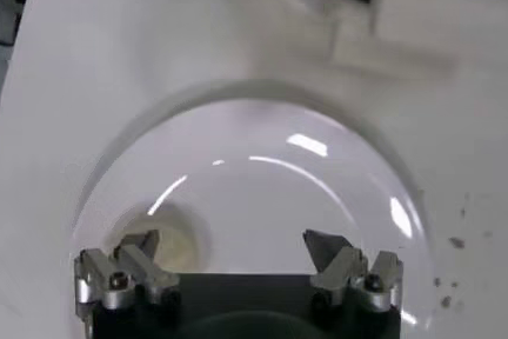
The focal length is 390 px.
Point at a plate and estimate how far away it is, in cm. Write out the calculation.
Pixel: (251, 171)
Opposite edges: (115, 160), (429, 256)
Apparent size = sqrt((429 - 115)**2 + (256 - 160)**2) = 328 px
Real size ~ 29.5 cm
Depth = focal length * real size / apparent size = 390 * 29.5 / 328 = 35.1 cm
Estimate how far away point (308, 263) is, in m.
0.353
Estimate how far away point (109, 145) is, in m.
0.354
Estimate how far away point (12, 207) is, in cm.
34.5
